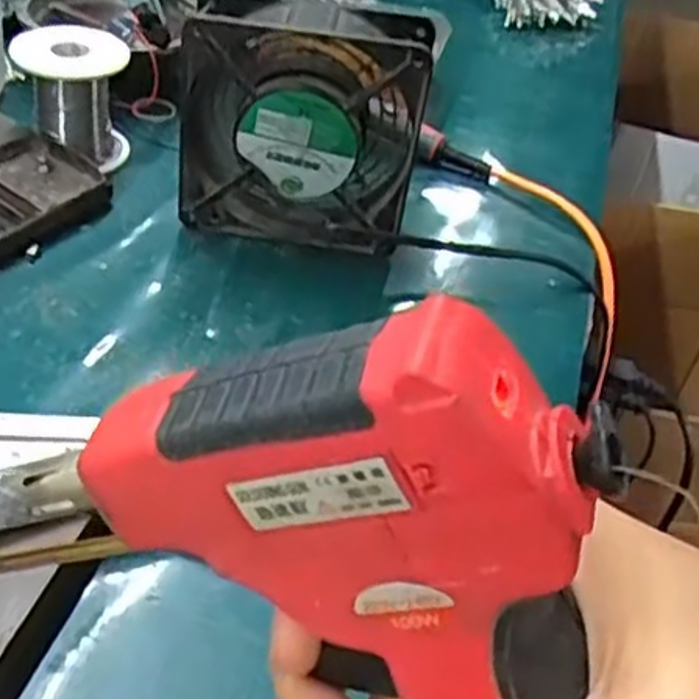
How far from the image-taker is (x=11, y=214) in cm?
48.1

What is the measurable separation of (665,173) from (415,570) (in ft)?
4.13

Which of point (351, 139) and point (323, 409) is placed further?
point (351, 139)

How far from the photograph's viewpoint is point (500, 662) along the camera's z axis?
0.583ft

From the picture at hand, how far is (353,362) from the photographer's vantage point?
160 millimetres

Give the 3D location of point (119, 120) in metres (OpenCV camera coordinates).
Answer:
(-0.148, -0.147, 0.595)

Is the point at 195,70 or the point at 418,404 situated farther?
the point at 195,70

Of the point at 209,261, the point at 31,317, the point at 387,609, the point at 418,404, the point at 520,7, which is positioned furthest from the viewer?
the point at 520,7

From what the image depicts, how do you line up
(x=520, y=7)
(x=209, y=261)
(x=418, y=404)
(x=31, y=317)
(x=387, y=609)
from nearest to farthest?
(x=418, y=404), (x=387, y=609), (x=31, y=317), (x=209, y=261), (x=520, y=7)

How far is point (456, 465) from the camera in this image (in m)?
0.15

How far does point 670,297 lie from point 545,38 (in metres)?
0.46

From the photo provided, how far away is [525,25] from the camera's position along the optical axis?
2.703ft

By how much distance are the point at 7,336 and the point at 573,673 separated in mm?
322

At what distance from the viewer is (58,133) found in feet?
1.76

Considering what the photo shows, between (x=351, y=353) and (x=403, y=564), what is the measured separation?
0.04 meters

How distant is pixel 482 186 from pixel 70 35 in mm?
264

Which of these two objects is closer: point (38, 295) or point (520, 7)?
point (38, 295)

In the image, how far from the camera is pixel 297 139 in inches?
18.70

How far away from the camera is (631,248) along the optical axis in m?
1.13

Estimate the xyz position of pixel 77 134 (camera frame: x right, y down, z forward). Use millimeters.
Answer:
(-158, -124, 535)

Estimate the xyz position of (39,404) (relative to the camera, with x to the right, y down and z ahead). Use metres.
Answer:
(-0.133, 0.024, 0.396)

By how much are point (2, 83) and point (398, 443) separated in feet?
1.79

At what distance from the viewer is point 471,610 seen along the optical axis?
6.78 inches
